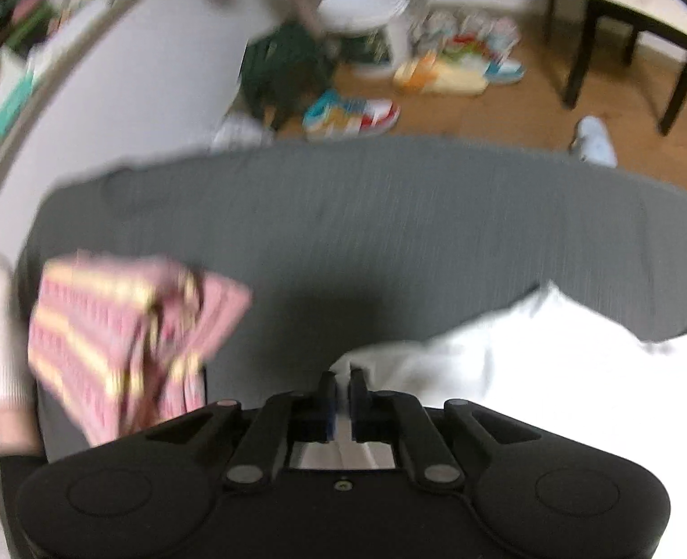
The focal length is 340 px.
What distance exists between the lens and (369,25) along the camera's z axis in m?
0.714

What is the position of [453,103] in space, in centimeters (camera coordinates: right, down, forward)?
(29.5, -47.7, 78.7)

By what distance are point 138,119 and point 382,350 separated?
786mm

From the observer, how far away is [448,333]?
0.178 m

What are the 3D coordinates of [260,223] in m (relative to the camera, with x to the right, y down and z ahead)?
(-0.060, -0.041, 0.236)

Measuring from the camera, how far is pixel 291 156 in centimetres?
24.7

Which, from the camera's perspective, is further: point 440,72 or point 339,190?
point 440,72

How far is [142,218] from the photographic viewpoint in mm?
283

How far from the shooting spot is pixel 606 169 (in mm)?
172

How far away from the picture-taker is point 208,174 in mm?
271

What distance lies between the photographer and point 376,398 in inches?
3.75

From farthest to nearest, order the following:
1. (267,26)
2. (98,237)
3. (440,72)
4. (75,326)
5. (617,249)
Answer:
1. (267,26)
2. (440,72)
3. (98,237)
4. (75,326)
5. (617,249)

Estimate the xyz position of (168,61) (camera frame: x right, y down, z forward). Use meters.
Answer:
(-0.442, -0.561, 0.638)

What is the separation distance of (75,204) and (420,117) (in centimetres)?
79.6

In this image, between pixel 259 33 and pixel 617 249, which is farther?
pixel 259 33

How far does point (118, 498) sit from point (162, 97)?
0.891 meters

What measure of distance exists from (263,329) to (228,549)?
175mm

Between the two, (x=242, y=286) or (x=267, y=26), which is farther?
(x=267, y=26)

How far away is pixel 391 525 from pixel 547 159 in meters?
0.230

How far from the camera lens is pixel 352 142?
0.235 metres

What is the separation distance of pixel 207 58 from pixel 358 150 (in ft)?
2.805

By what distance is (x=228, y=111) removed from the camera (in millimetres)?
881

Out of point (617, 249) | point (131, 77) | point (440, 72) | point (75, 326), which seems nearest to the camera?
point (617, 249)
